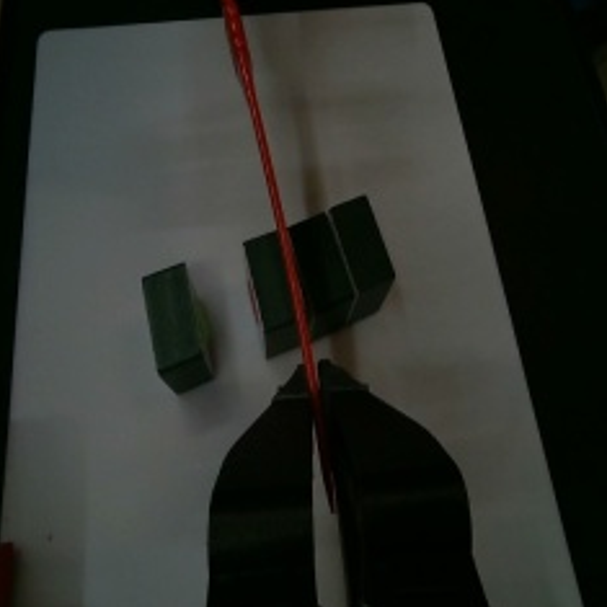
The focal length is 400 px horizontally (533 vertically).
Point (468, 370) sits 0.210 m from the camera.
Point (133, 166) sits 0.231 m from the camera.
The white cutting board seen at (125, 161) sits 0.231 m from the camera.
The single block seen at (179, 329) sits 0.173 m from the camera.
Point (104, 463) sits 0.186 m from the camera.
